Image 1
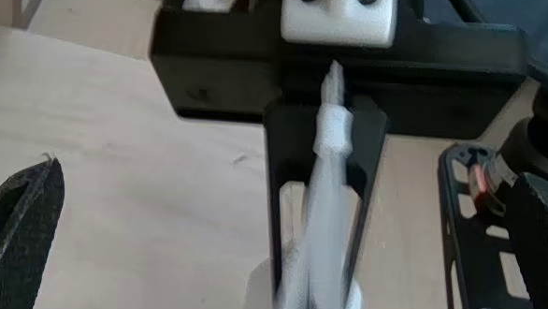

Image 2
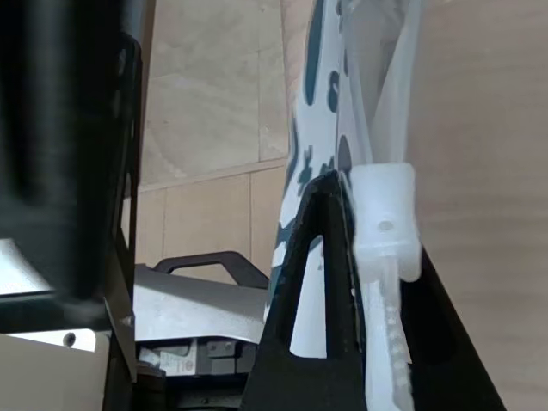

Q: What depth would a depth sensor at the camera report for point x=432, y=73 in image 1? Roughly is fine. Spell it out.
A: Six inches.
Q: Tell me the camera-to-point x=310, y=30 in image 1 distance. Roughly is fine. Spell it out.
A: Six inches.
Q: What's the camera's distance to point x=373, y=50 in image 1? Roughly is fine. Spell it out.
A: Six inches.
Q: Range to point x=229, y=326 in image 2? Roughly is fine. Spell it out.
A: Thirty-two inches.
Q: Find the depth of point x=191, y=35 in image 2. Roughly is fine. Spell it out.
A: Sixty-two inches.
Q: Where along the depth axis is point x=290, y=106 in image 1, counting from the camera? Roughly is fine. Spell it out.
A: Six inches.
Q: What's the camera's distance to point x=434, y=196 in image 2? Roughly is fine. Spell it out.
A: Nine inches.
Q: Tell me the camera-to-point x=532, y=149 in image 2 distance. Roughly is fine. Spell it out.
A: Nine inches.
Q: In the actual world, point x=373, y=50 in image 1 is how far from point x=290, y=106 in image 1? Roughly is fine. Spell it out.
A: One inch.
